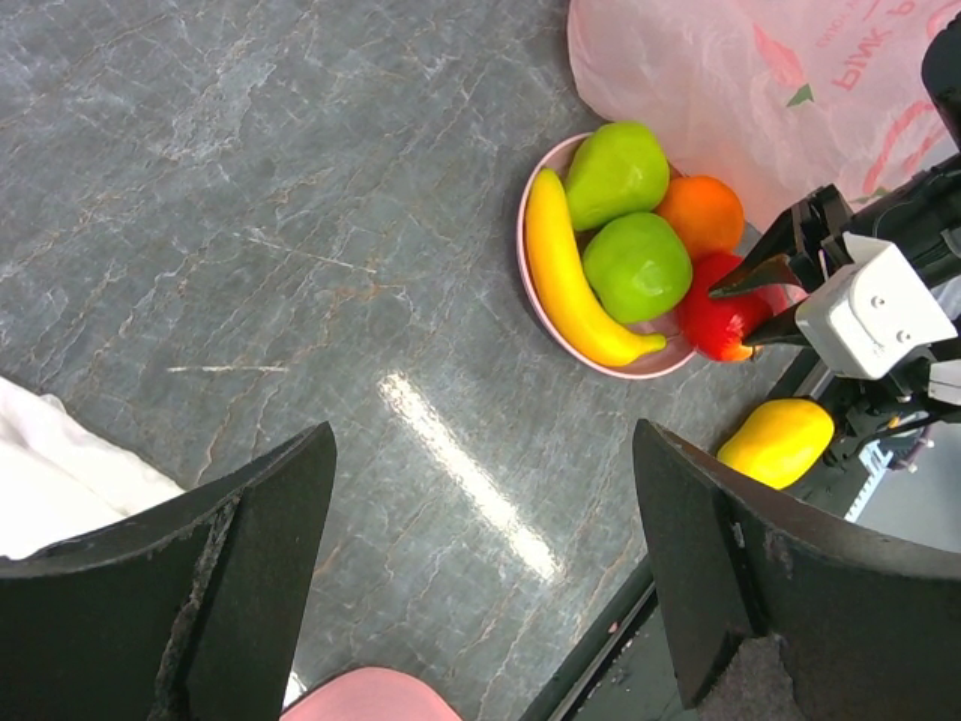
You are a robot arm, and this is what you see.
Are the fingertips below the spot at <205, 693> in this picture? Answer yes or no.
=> No.
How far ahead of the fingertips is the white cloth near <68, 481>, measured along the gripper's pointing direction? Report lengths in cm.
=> Estimated 6.2 cm.
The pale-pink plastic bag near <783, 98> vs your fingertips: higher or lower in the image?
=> In the image, the pale-pink plastic bag near <783, 98> appears higher than the fingertips.
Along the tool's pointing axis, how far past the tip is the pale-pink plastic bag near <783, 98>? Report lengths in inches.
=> 12.7 in more.
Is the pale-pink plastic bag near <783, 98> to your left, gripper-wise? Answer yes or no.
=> No
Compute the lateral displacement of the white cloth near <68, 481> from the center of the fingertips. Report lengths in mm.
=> Roughly 213 mm to the left for the white cloth near <68, 481>.
